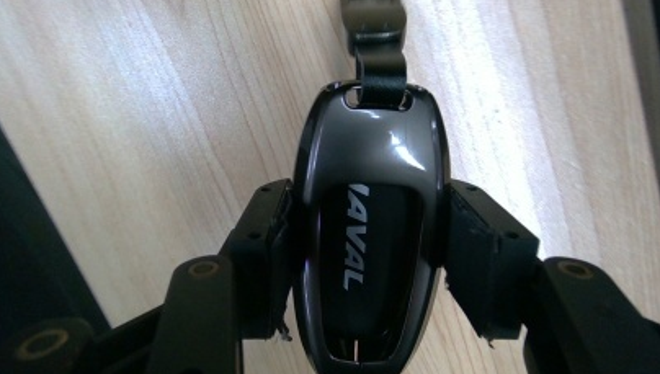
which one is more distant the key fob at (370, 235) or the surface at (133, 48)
surface at (133, 48)

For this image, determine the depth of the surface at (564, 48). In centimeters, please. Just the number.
13.2

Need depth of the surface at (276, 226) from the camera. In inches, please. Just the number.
3.2

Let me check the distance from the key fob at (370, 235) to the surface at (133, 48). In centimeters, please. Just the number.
12.8

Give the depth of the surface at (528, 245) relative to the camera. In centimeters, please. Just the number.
7.0

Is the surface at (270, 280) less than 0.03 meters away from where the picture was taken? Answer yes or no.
No

